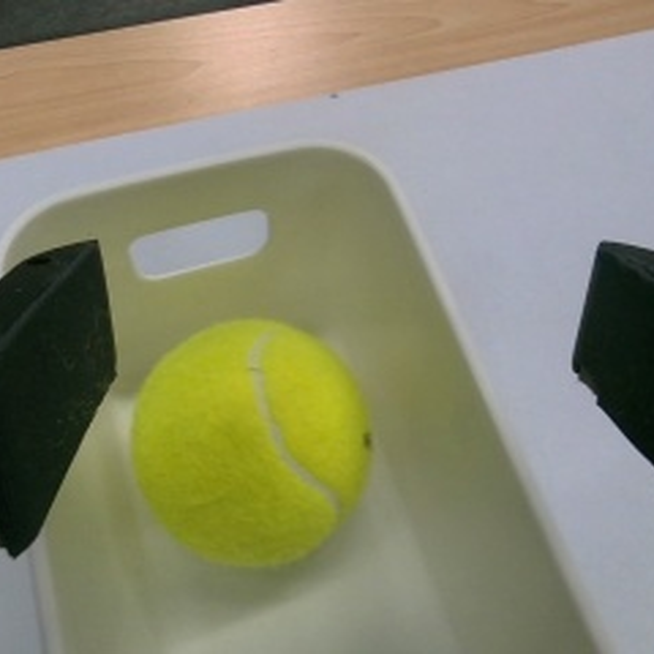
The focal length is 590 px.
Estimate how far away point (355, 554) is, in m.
0.196
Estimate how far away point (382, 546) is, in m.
0.197
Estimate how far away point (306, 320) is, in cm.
21.6
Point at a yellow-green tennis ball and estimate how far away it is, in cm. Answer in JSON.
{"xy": [249, 426], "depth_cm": 14.9}
